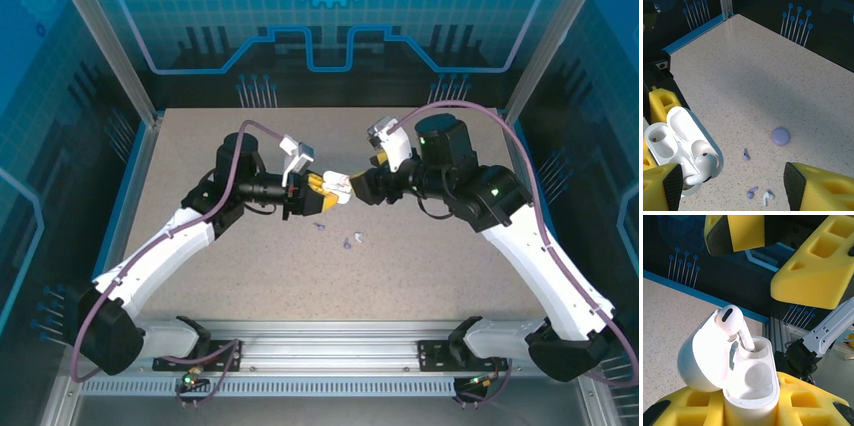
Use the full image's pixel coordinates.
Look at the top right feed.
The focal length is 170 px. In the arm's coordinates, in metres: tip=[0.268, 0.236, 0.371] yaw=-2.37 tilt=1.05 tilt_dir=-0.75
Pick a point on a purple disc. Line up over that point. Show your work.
Purple disc: at (780, 136)
Going straight down, the gripper lands at: (748, 209)
Gap right in the image: about 0.097 m
Gap up in the image: about 0.168 m
Image right, in the arm's axes = (cos(yaw), sin(yaw)) = (cos(-2.37), sin(-2.37)) = (-0.717, -0.697)
Image up, in the arm's axes = (-sin(yaw), cos(yaw)) = (0.697, -0.717)
Move = gap right * image right + gap up * image up = 0.097 * (-0.717, -0.697) + 0.168 * (0.697, -0.717) = (0.048, -0.188) m
Target = tip + move = (0.268, 0.236) + (0.048, -0.188) = (0.316, 0.048) m
Distance to move = sqrt(0.048^2 + (-0.188)^2) = 0.194 m
Already lined up (within 0.02 m)? 0.194 >= 0.02, so no
